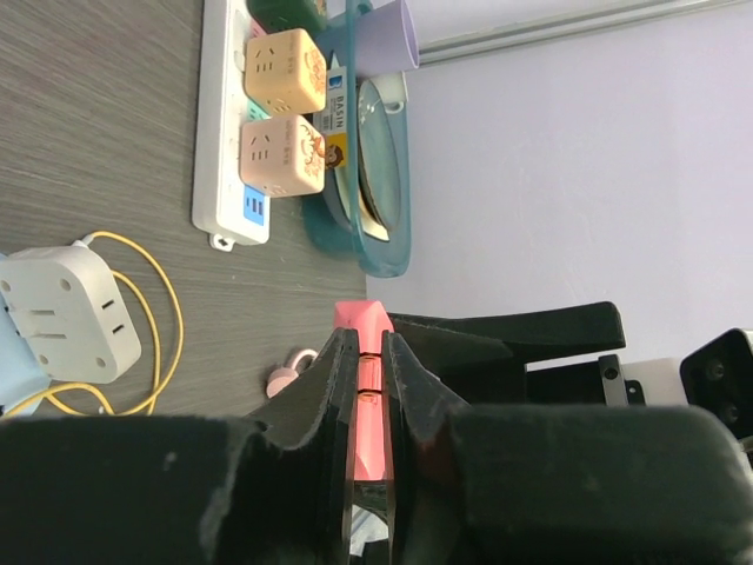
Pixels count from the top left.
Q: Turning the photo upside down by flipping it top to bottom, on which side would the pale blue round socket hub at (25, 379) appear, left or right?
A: left
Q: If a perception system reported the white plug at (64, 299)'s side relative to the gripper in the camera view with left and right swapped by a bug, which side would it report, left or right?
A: right
